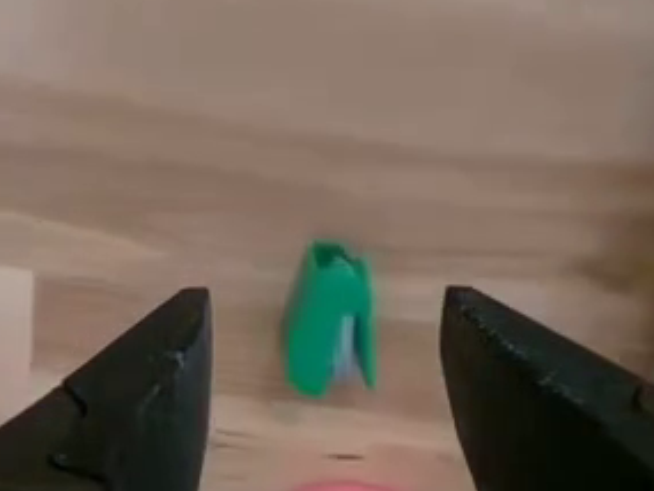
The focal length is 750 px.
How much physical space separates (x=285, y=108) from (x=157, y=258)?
56mm

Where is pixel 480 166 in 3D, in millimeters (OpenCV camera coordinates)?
(41, -22, 205)

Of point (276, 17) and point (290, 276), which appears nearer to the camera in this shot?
point (276, 17)

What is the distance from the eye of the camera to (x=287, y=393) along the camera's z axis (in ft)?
0.76

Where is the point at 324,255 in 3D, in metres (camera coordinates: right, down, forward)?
(-0.001, 0.003, 0.205)

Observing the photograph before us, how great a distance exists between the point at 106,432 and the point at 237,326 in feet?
0.51

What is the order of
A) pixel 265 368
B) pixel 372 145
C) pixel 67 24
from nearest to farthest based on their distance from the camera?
pixel 67 24 → pixel 372 145 → pixel 265 368

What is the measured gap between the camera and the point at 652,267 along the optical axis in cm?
22.5

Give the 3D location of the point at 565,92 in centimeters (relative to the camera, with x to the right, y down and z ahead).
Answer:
(6.2, -4.0, 19.9)

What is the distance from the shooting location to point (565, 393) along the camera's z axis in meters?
0.07

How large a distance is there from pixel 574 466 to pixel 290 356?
0.462ft

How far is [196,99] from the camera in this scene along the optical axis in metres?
0.19

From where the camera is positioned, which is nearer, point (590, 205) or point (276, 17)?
point (276, 17)

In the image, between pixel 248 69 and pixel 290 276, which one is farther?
pixel 290 276

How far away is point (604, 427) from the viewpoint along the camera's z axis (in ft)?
0.23

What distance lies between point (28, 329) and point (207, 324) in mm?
135

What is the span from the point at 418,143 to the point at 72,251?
0.10 m

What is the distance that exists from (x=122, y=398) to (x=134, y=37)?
130 millimetres

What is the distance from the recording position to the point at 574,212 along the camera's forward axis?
0.21 meters

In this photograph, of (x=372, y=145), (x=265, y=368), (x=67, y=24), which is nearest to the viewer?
(x=67, y=24)

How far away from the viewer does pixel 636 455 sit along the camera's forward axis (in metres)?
0.07

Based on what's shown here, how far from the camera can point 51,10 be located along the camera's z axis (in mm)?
174

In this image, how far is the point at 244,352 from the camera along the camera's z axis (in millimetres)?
223
